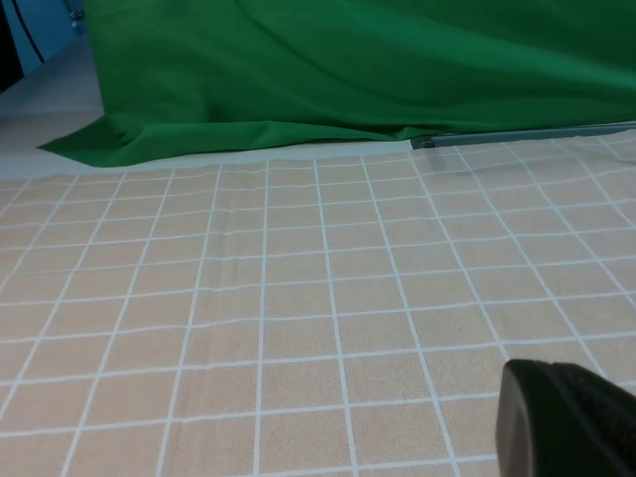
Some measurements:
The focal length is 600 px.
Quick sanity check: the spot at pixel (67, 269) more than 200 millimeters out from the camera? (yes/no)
yes
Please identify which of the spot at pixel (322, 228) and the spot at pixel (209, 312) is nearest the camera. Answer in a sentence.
The spot at pixel (209, 312) is closer to the camera.
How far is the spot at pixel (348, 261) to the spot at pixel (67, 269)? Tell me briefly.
About 213 millimeters apart.
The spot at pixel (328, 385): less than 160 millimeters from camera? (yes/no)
no
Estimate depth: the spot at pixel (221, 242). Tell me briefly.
478 millimeters, roughly.
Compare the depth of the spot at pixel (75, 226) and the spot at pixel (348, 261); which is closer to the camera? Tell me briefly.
Closer: the spot at pixel (348, 261)
